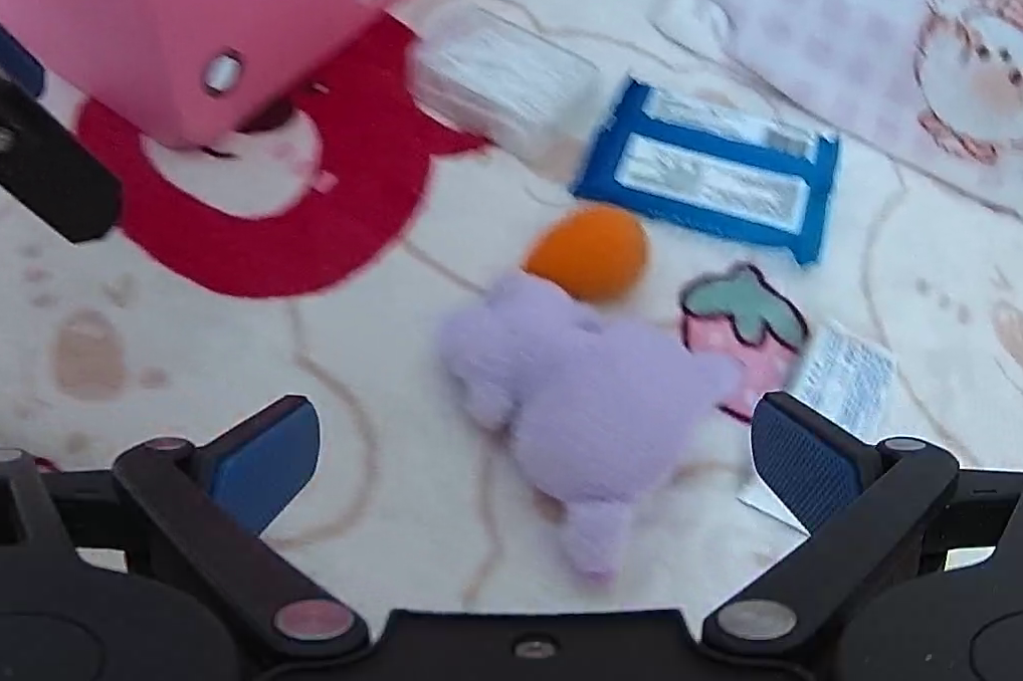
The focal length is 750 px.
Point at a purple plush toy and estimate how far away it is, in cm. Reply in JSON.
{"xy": [583, 396], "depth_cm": 26.3}
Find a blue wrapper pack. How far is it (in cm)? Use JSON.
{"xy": [708, 170], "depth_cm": 35.0}
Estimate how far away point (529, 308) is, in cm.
28.5
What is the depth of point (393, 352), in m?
0.29
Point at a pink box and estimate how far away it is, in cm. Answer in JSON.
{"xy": [261, 4], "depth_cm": 32.7}
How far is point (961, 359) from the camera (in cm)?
30.8
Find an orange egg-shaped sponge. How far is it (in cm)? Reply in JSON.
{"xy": [590, 252], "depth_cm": 30.4}
